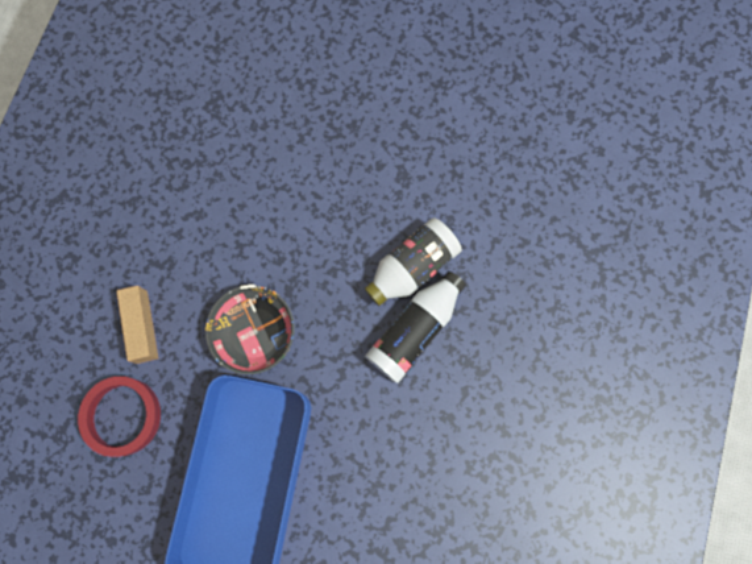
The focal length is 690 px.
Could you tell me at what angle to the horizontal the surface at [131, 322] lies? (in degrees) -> 0°
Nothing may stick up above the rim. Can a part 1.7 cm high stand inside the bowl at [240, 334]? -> yes
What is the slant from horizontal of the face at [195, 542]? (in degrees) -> 0°
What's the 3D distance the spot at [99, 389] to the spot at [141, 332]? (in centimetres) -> 8.9 cm
